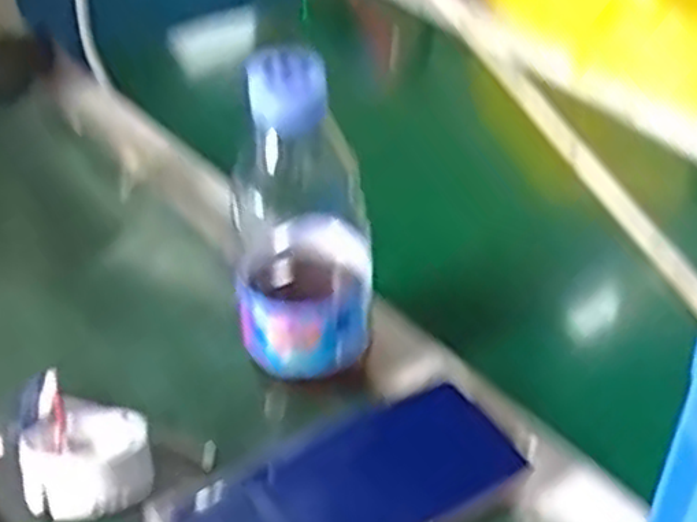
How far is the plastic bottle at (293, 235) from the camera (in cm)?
43.4
